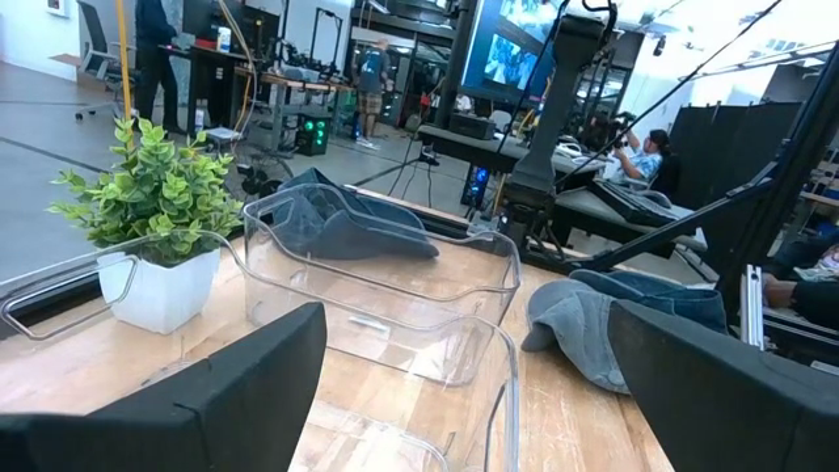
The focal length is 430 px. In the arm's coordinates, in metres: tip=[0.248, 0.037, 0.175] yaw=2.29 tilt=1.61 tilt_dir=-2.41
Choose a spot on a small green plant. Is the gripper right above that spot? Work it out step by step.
Small green plant: pixel (161, 196)
Where the gripper would land: below the picture
Offset right in the picture ≈ -0.190 m
Offset up in the picture ≈ 0.197 m
Picture right, in the arm's axes = (cos(yaw), sin(yaw)) = (cos(2.29), sin(2.29)) = (-0.659, 0.752)
Picture up, in the arm's axes = (-sin(yaw), cos(yaw)) = (-0.752, -0.659)
Move = offset right * picture right + offset up * picture up = -0.190 * (-0.659, 0.752) + 0.197 * (-0.752, -0.659) = (-0.023, -0.273) m
New position = tip + move = (0.248, 0.037) + (-0.023, -0.273) = (0.225, -0.236) m
Distance to move = sqrt((-0.023)^2 + (-0.273)^2) = 0.274 m
Lined up (within 0.02 m)? 0.274 >= 0.02, so no
